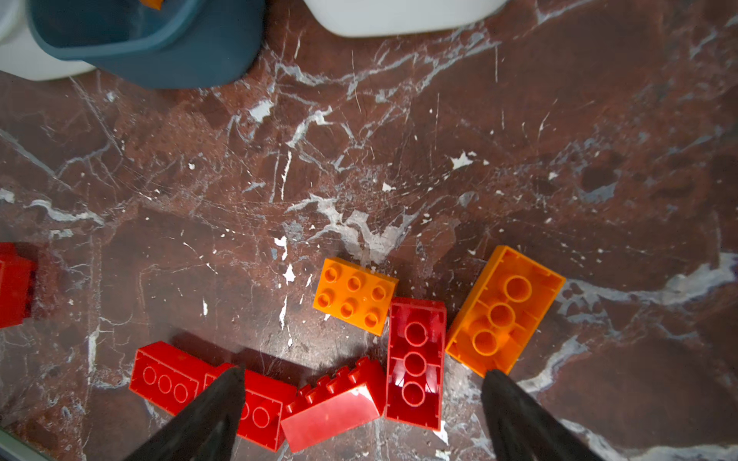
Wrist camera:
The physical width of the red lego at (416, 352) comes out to 1.3 inches.
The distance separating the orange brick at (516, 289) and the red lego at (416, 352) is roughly 2.5 inches.
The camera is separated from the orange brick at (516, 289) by 5.6 inches.
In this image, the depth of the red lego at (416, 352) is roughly 5.9 inches.
